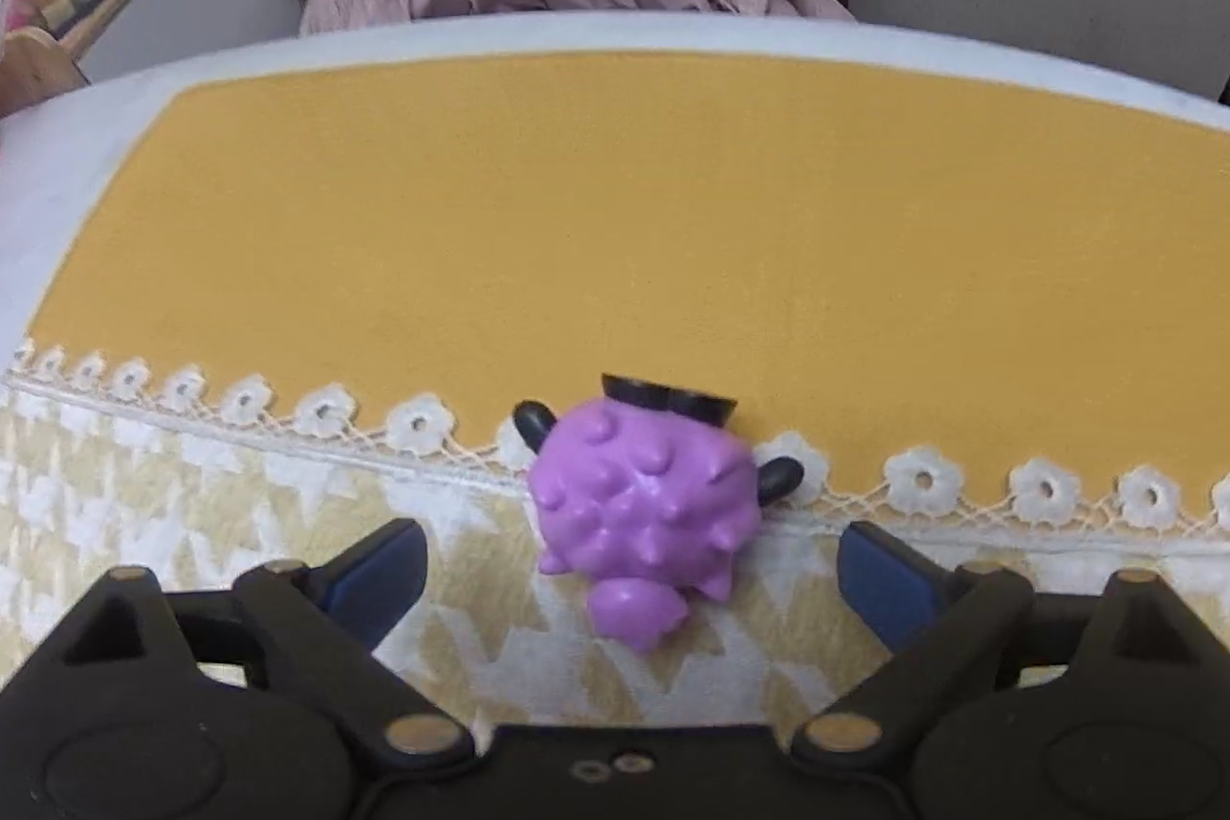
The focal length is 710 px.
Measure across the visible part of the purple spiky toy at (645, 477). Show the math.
Physical size ≈ 5.4 cm
Edges: (554, 574), (720, 398)
Size in the image = √((720 − 554)² + (574 − 398)²) = 242 px
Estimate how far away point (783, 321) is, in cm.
20.2
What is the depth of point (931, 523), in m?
0.168
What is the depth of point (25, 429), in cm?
23.1
